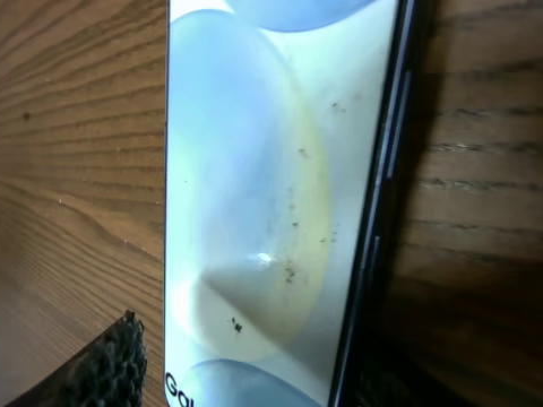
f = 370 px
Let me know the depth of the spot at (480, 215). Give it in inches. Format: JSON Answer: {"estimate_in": 3.1}
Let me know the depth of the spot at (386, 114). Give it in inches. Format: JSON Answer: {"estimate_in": 2.9}
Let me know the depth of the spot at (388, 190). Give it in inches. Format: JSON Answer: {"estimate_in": 3.2}
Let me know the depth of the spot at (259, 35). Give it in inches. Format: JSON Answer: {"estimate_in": 3.4}
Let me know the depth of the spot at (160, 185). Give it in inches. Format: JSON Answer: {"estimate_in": 5.3}
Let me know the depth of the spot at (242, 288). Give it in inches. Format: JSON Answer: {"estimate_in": 4.1}
